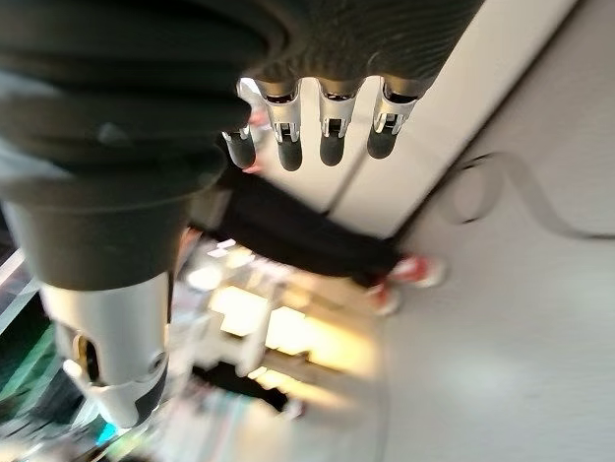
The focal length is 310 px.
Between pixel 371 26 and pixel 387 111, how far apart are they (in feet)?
0.205

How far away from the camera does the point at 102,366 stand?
71 mm

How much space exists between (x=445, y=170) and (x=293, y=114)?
1.081 metres

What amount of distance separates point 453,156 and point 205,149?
116.1cm

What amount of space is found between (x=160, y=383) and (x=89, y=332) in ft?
0.117

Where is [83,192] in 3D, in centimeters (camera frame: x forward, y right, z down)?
(4.6, -3.4, -0.6)

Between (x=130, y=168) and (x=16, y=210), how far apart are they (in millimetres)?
21

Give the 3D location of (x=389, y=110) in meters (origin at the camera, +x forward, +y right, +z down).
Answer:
(0.130, 0.032, -0.048)

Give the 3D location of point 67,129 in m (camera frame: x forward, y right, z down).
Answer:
(0.042, -0.033, -0.014)

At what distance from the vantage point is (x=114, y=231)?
0.053 metres

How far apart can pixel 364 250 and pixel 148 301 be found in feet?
3.717

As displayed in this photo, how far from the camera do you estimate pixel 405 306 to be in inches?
40.53

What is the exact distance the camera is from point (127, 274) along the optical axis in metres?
0.060

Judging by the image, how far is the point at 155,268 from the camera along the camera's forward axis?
66mm

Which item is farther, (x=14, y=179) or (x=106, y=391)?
(x=106, y=391)

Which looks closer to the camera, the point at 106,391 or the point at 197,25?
the point at 197,25

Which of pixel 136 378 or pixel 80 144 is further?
pixel 136 378

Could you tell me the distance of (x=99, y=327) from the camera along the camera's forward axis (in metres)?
0.064

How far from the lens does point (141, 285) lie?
6.4 cm

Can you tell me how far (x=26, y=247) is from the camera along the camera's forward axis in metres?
0.055

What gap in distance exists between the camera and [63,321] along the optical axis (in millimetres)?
64
